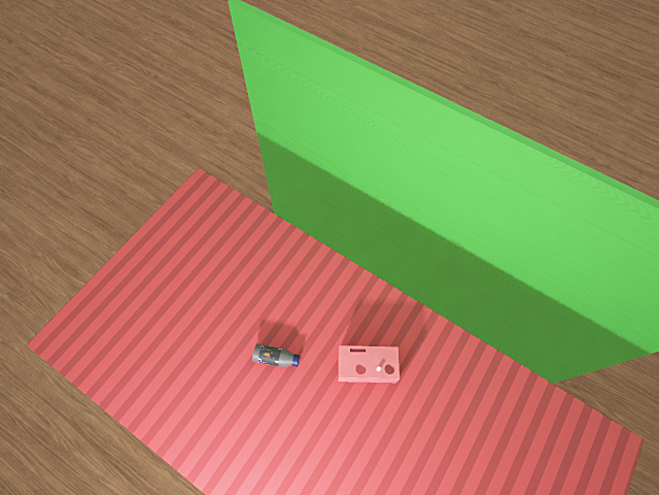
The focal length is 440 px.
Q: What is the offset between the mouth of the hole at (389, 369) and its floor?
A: 1.9 cm
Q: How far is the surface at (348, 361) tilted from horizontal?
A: 0 degrees
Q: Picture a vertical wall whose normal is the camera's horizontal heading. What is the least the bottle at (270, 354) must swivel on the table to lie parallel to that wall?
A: 11 degrees
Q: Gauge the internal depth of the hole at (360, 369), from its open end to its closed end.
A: 1.1 cm
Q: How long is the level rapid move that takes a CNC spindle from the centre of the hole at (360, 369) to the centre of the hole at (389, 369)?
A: 6.9 cm
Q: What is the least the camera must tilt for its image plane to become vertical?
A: 65 degrees
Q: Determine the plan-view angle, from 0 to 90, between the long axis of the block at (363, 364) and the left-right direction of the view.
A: 1 degree
